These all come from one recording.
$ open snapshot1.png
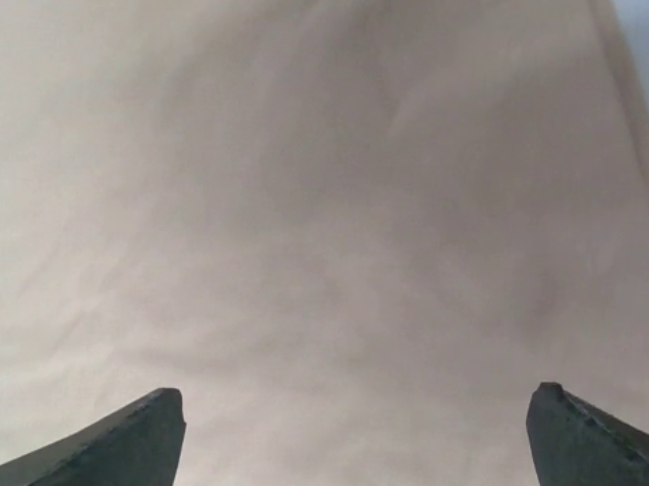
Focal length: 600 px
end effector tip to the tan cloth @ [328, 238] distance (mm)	54
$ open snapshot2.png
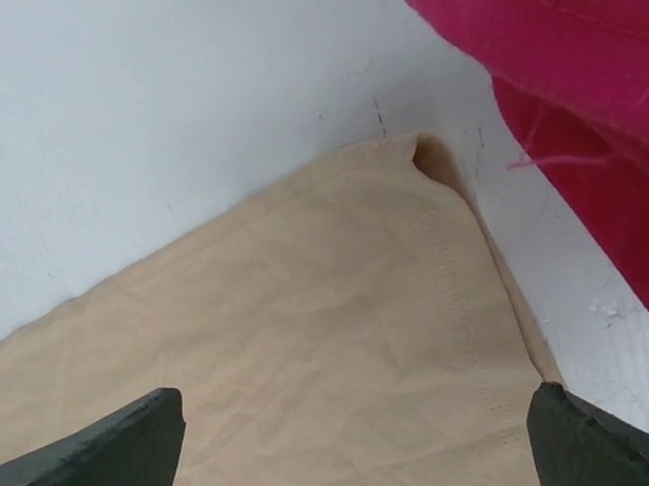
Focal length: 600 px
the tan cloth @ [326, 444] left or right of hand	left
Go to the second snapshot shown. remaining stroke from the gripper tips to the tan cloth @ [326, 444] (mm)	45
